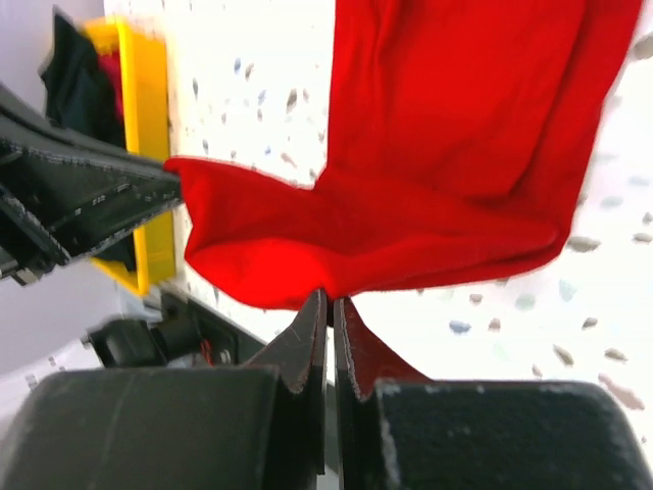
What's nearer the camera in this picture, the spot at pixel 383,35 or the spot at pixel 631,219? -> The spot at pixel 631,219
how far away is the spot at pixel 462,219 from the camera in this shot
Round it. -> Around 28 cm
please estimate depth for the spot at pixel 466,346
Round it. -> Around 33 cm
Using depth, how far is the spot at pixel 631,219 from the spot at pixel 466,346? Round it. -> Around 15 cm
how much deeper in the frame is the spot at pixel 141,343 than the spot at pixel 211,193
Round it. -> Around 29 cm
